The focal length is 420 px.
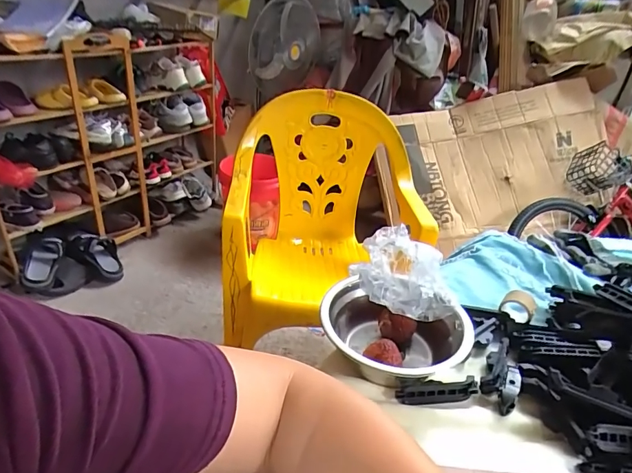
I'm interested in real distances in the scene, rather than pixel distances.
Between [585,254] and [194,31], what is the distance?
2.167m

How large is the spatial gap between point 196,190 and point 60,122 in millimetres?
764

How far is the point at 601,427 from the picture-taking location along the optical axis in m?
0.317

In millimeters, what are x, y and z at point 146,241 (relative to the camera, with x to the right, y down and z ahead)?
(-852, 26, 2140)

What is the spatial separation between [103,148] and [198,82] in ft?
2.339

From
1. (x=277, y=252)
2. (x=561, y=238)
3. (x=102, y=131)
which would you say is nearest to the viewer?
(x=561, y=238)

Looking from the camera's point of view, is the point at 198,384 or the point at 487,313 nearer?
the point at 198,384

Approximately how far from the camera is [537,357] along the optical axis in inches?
15.95

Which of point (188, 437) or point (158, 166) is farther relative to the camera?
point (158, 166)

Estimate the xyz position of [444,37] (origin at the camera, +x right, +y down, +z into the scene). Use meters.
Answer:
(0.684, -1.062, 2.261)

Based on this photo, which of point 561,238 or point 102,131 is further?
point 102,131

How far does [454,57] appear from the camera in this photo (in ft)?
7.682

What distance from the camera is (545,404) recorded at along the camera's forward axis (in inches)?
14.38

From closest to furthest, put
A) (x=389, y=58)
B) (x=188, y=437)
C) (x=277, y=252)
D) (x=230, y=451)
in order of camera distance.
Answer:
(x=188, y=437) < (x=230, y=451) < (x=277, y=252) < (x=389, y=58)

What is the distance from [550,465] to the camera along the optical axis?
1.063ft

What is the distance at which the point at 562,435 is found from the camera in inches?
13.58

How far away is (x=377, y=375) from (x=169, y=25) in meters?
2.159

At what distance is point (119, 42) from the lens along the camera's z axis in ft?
5.826

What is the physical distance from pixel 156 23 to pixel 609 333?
2.224 metres

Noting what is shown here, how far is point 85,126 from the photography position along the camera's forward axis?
1.759 meters

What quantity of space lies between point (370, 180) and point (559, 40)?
1.204m

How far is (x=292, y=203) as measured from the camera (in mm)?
1460

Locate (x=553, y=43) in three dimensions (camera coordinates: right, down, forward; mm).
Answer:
(1263, -1026, 2254)
